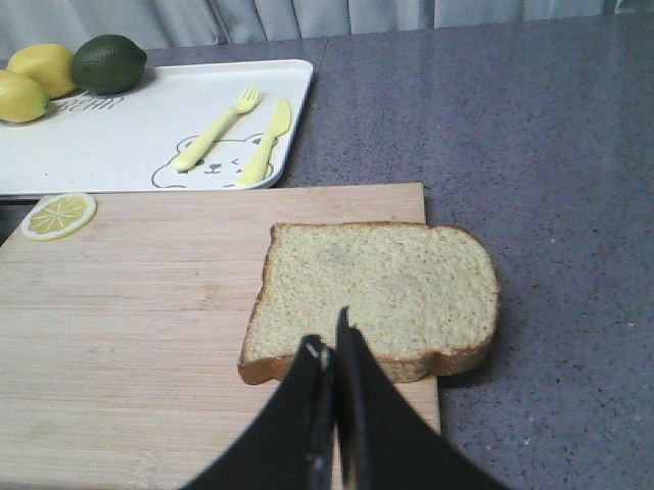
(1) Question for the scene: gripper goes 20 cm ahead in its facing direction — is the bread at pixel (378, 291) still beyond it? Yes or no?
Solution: No
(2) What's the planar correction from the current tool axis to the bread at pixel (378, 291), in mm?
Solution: It's 28 mm right and 65 mm down in the gripper's frame.
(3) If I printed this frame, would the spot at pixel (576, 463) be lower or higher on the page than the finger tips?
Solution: In the frame, the spot at pixel (576, 463) appears lower than the finger tips.
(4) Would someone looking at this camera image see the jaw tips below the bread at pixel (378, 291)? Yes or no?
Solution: Yes.
